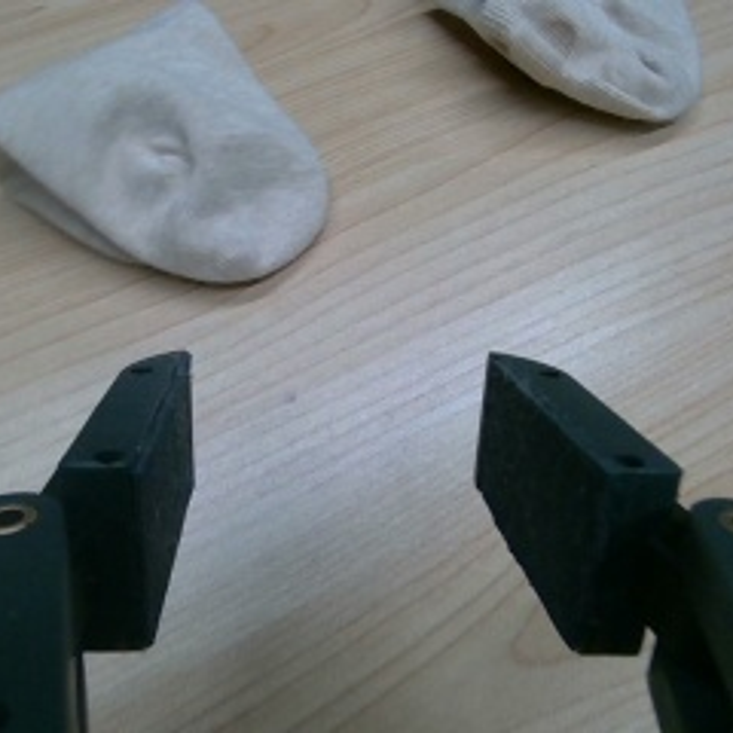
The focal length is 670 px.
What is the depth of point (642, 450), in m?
0.075
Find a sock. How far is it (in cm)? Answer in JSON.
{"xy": [138, 145], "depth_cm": 18.3}
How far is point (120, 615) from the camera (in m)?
0.077
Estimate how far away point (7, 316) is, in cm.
18.3
